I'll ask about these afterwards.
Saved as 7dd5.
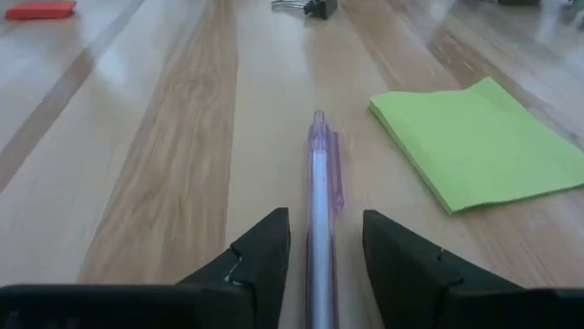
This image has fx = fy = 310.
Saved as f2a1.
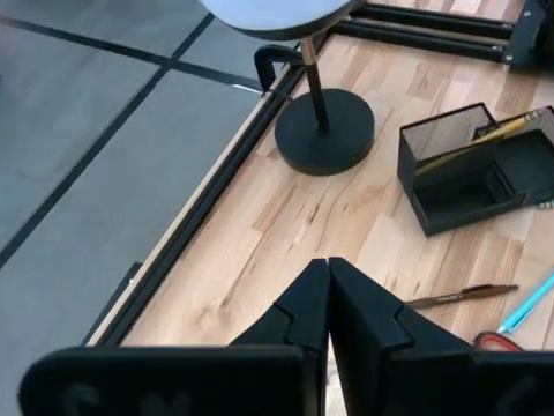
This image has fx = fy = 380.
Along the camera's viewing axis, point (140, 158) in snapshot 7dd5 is 14.5 centimetres out.
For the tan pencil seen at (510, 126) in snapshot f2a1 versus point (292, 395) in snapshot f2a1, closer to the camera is point (292, 395) in snapshot f2a1.
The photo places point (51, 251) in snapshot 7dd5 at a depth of 11.2 centimetres.
